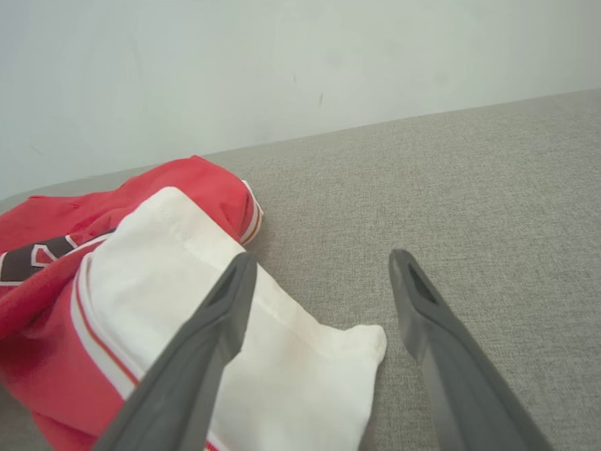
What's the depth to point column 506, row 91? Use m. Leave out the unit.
0.467
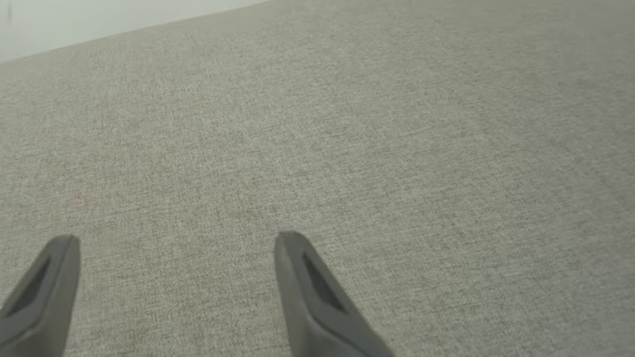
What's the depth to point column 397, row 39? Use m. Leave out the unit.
0.310
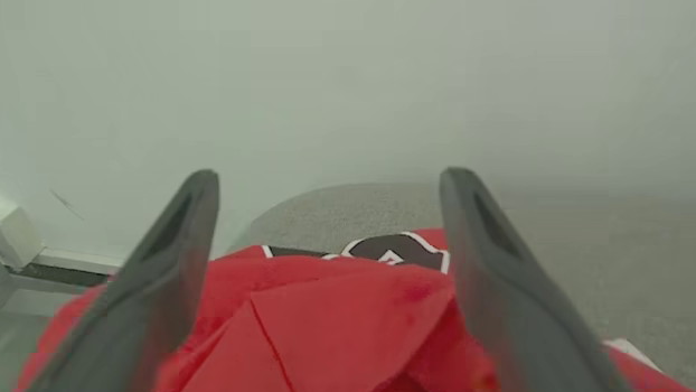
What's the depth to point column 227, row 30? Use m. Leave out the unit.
0.509
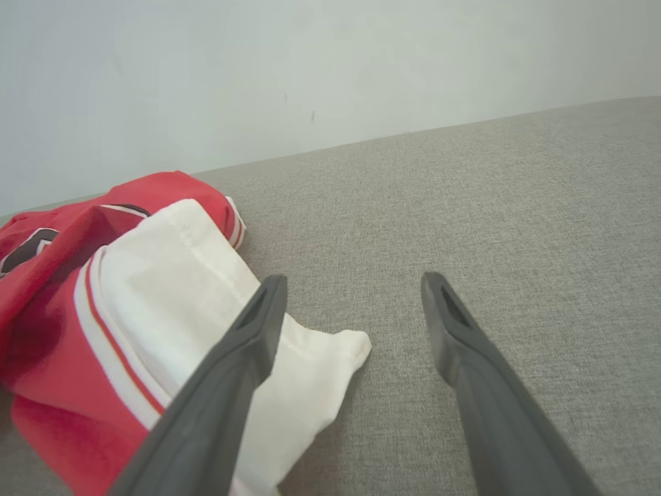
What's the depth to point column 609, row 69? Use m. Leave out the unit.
0.448
